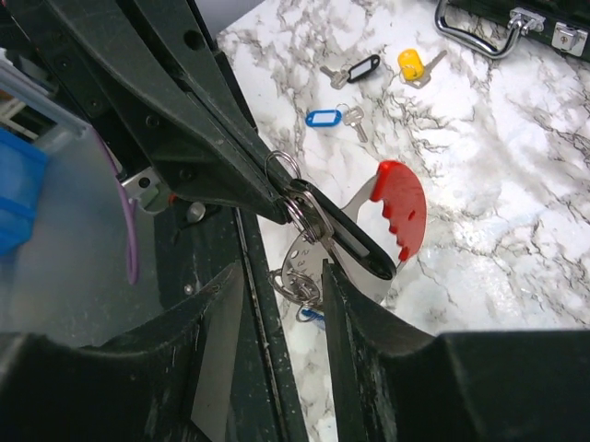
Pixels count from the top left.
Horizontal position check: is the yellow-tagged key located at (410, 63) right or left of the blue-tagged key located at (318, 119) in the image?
right

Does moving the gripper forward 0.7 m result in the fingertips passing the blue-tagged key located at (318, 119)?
yes

